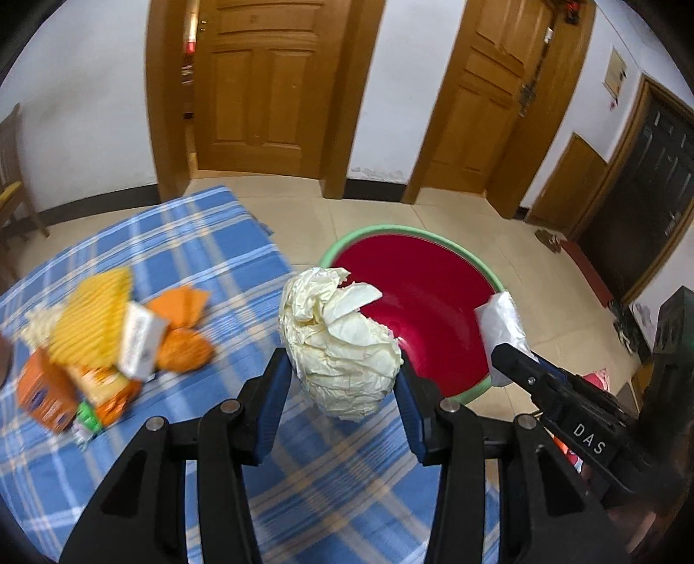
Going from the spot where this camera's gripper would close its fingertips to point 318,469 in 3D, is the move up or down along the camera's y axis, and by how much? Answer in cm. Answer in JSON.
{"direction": "down", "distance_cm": 8.8}

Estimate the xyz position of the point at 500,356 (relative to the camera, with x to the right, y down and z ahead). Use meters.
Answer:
(0.106, 0.047, 0.155)

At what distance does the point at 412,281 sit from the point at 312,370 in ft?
1.145

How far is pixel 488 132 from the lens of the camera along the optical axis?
1.422 m

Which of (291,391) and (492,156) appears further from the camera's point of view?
(492,156)

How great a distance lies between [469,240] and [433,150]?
1.776 ft

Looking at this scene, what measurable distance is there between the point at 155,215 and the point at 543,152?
6.629 feet

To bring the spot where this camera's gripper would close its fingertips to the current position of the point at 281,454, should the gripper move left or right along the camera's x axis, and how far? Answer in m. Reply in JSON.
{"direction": "left", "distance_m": 0.042}

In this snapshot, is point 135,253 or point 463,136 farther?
point 463,136

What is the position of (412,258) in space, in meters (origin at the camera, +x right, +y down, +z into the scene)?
(0.102, -0.043, 0.386)

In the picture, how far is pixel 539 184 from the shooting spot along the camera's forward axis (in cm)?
148.4

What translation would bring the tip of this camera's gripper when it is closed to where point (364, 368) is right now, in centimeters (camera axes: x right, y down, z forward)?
(0.8, -0.4, -3.2)

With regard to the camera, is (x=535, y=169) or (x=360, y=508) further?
(x=535, y=169)

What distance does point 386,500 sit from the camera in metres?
0.139

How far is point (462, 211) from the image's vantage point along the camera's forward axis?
5.254 ft

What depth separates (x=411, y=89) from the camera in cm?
94.8

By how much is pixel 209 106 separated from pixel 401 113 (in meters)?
1.031

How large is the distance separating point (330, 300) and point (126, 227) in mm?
331

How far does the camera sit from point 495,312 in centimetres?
17.2

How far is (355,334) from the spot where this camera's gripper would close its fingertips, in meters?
0.037

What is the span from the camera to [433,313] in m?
0.444

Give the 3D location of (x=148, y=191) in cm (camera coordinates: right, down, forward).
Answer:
(-102.1, -50.0, 105.7)

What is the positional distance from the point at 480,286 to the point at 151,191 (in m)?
1.489

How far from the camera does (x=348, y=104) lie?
3.217ft

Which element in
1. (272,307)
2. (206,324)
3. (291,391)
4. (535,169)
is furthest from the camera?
(535,169)

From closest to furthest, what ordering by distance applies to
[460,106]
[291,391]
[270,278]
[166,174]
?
1. [291,391]
2. [270,278]
3. [166,174]
4. [460,106]

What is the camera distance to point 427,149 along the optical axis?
1.224 meters
